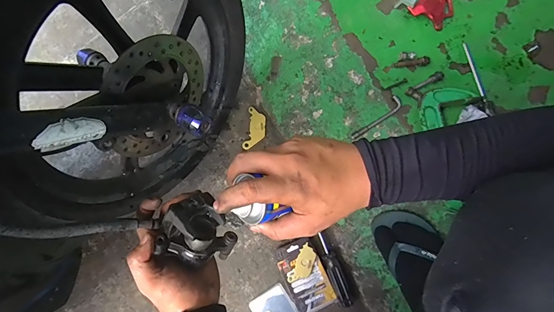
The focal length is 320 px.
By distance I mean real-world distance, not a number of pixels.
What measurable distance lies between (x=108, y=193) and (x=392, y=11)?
2.181 feet

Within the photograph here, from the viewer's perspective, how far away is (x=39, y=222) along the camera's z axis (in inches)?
15.54

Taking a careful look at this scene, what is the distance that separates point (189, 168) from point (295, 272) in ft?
0.970

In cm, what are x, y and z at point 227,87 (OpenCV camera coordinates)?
(-10.0, -13.8, 63.2)

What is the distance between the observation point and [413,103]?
658 millimetres

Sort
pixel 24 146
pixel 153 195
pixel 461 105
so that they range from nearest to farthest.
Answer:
pixel 24 146
pixel 153 195
pixel 461 105

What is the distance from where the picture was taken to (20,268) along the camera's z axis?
431mm

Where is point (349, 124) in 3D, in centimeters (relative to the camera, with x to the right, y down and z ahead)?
(14.6, -6.4, 66.3)

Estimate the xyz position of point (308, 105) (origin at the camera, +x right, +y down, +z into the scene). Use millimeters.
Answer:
(64, -108, 687)

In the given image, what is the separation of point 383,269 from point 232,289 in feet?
0.993

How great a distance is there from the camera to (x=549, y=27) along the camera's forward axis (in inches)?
28.12

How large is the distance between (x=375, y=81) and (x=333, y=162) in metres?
0.410

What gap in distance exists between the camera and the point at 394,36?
2.252 ft

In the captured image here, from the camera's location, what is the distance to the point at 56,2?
0.327 m

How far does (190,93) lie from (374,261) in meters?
0.468

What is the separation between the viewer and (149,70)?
0.423 m

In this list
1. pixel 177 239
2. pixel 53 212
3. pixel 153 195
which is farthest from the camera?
pixel 153 195

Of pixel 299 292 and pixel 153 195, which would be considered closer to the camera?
pixel 153 195

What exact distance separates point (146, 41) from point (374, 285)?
0.588 m

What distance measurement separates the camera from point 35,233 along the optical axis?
1.007 feet

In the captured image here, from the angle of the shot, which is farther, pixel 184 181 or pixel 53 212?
pixel 184 181

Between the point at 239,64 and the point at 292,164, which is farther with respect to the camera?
the point at 239,64

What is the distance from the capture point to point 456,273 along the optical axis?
275mm
